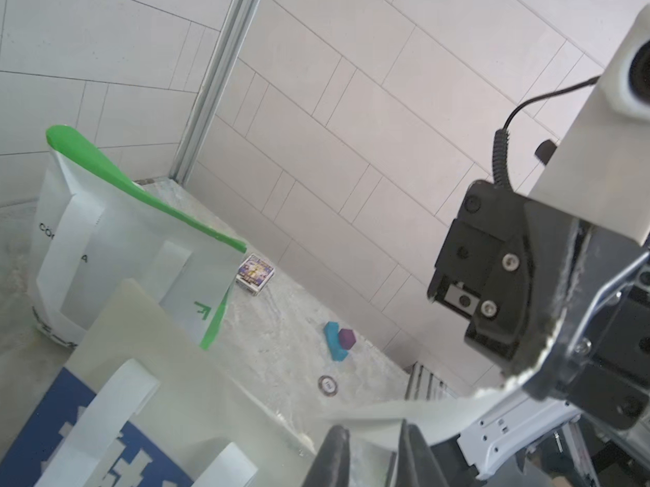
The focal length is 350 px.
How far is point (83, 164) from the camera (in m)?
0.309
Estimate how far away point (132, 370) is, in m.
0.236
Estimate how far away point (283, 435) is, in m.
0.233
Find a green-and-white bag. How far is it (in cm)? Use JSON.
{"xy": [110, 235], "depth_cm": 33.8}
